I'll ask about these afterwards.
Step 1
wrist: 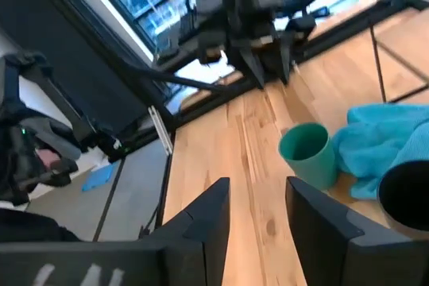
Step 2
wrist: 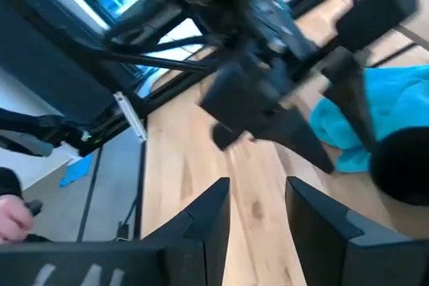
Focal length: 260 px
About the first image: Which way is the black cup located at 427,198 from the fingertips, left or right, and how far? About 7.7 inches right, I think.
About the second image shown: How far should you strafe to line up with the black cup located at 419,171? 7.0 inches right.
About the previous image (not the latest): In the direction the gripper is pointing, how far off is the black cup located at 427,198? Around 5.5 inches to go.
